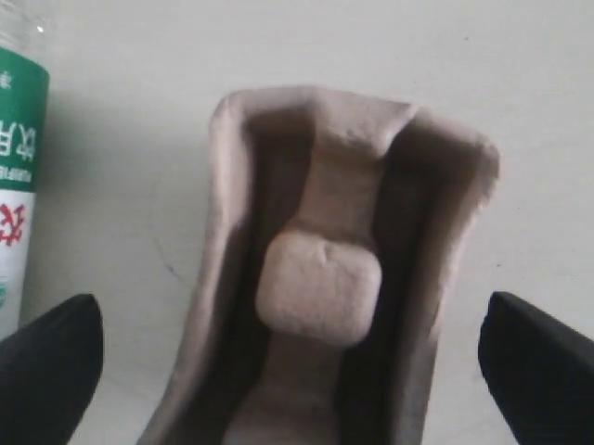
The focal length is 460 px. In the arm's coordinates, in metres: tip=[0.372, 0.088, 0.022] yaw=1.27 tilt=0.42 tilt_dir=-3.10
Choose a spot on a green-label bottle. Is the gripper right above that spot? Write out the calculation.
Green-label bottle: at (19, 158)
Going straight down, the gripper lands at: (293, 325)
Error right in the image ≈ -0.076 m
Error up in the image ≈ 0.043 m
Image right, in the arm's axes = (cos(yaw), sin(yaw)) = (cos(1.27), sin(1.27)) = (0.296, 0.955)
Image up, in the arm's axes = (-sin(yaw), cos(yaw)) = (-0.955, 0.296)
Move = error right × image right + error up × image up = -0.076 × (0.296, 0.955) + 0.043 × (-0.955, 0.296) = (-0.064, -0.060) m
Target = tip + move = (0.372, 0.088) + (-0.064, -0.060) = (0.308, 0.028) m
Length of the move = √((-0.064)² + (-0.060)²) = 0.088 m
Lined up (within 0.02 m)? 0.088 ≥ 0.02, so no
